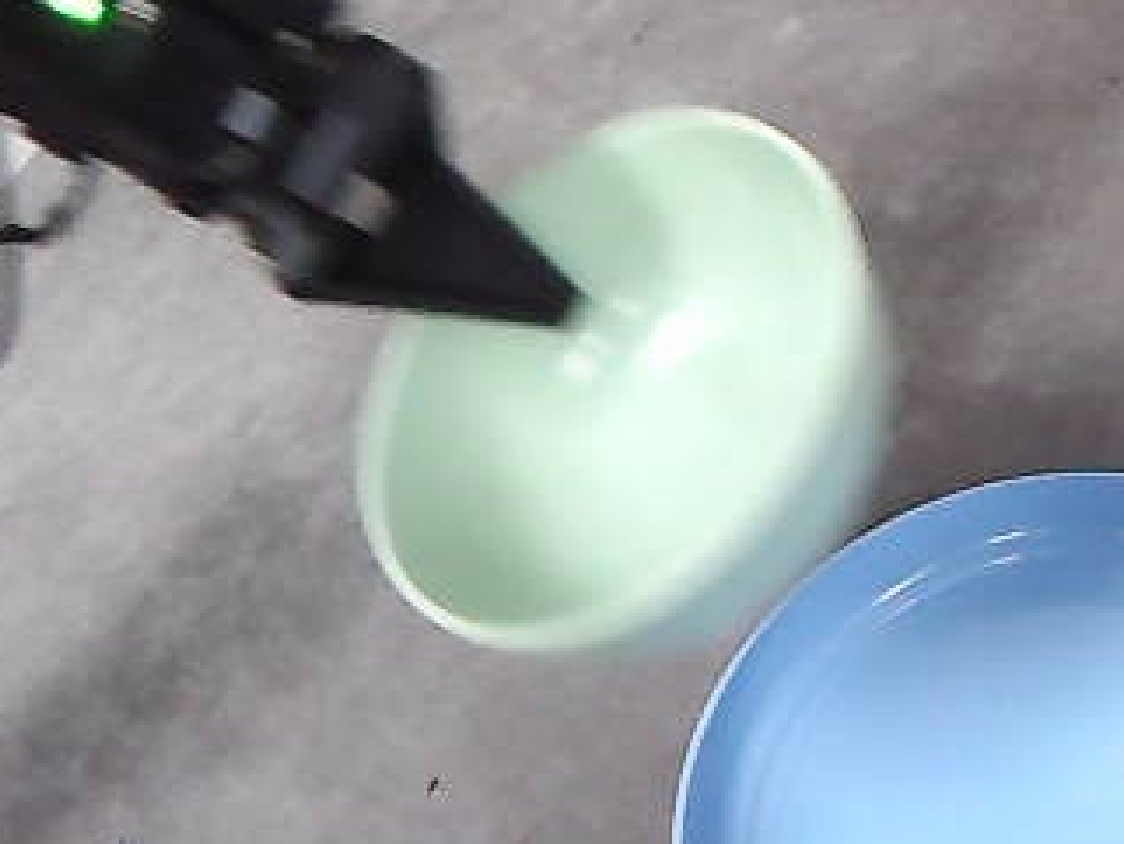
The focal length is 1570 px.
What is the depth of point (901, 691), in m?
0.452
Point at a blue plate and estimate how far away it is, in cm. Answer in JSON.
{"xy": [1020, 782], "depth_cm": 42.5}
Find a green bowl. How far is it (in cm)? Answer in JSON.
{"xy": [614, 478], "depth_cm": 43.2}
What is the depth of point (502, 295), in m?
0.409
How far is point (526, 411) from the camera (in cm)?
43.7
